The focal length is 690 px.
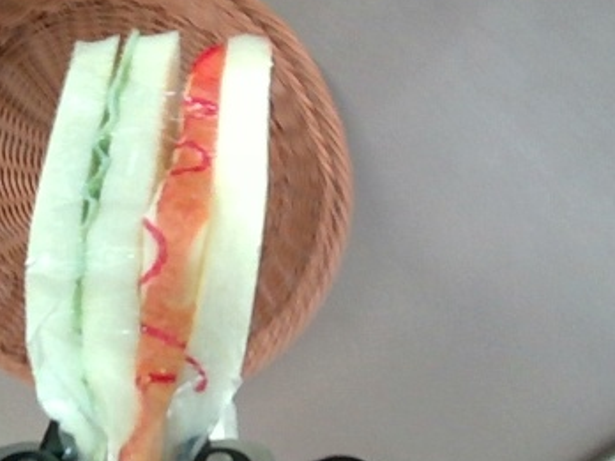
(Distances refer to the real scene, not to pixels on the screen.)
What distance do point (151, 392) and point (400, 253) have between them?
0.354 metres

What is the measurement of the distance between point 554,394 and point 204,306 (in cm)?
43.6

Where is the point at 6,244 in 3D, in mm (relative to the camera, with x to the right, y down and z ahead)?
(-206, 10, 449)

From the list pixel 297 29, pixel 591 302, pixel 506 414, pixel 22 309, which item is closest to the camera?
pixel 297 29

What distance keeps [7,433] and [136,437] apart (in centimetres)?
46.3

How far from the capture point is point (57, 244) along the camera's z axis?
0.141m

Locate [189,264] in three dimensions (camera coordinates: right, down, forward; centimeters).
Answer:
(-2.4, 0.7, 14.1)

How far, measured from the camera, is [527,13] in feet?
1.365

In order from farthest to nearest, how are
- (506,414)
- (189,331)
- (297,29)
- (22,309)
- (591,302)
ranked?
(506,414) → (591,302) → (22,309) → (297,29) → (189,331)

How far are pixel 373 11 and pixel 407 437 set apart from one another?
309 millimetres

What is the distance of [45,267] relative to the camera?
13.9cm

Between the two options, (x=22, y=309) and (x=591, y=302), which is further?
(x=591, y=302)

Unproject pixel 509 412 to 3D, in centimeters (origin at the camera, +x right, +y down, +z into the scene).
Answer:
(14.3, 12.9, 52.3)

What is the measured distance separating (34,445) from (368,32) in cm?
34.5

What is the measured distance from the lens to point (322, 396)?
51.6 cm

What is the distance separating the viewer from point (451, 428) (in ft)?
1.731

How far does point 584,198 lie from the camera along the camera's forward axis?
46.2cm

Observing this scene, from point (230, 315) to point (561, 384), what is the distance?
0.429 m

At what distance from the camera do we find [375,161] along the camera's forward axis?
448 mm

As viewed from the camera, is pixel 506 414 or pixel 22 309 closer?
pixel 22 309

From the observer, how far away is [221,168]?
0.498 ft

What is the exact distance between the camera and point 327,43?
41.9cm

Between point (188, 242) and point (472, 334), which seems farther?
point (472, 334)
